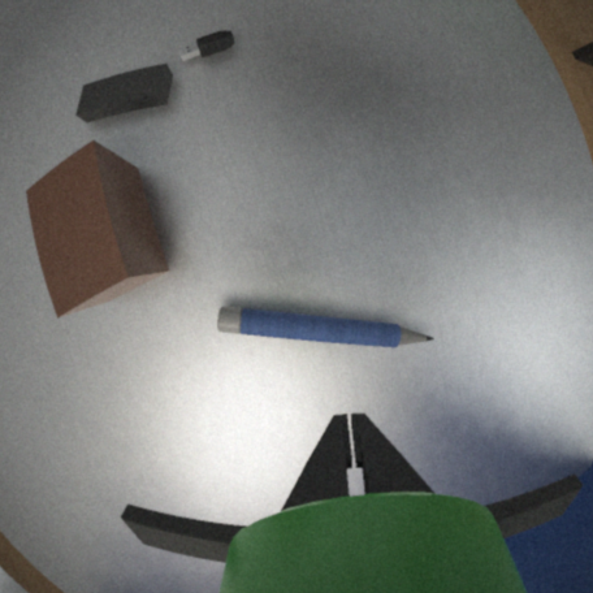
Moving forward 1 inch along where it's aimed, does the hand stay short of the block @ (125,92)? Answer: Yes.
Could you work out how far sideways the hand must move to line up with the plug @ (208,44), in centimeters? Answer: 7.9 centimeters to the left, more or less.
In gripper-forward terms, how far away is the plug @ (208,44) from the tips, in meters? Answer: Estimated 0.070 meters.
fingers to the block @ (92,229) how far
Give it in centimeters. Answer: roughly 13.3 centimeters
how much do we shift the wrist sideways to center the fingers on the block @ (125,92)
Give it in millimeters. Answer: I'd say 127 millimeters to the left.
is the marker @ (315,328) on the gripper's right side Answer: No.
